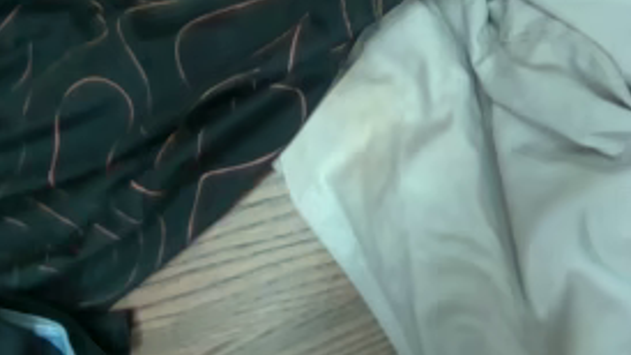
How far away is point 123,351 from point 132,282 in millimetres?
33

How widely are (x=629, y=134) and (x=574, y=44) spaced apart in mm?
48

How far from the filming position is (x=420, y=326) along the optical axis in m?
0.349

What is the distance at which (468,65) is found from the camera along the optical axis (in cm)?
33.4

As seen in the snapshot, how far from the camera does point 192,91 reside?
34.4 centimetres

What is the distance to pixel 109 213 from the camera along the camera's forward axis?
36.1 cm

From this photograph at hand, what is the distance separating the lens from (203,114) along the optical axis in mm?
352

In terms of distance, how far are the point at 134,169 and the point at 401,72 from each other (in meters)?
0.134

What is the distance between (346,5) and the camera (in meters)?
0.333

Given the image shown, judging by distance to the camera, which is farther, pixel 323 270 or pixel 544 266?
pixel 323 270

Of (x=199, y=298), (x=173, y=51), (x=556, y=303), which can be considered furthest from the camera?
(x=199, y=298)

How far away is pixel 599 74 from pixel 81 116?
0.780 ft

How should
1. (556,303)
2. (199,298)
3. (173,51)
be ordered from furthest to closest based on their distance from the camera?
(199,298) → (173,51) → (556,303)

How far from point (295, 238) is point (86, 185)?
0.103 m

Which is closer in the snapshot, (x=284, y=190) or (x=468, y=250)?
(x=468, y=250)

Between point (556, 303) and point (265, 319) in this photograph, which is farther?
point (265, 319)

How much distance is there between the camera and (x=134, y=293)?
1.210ft

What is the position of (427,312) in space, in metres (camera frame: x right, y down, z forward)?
(0.051, 0.061, 0.347)

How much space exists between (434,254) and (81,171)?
0.168 metres

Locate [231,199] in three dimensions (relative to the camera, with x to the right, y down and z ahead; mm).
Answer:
(-40, 10, 359)

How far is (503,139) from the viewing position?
328 mm

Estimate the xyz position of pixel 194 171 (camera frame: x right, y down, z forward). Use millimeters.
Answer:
(-57, -3, 355)

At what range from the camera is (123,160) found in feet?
1.166
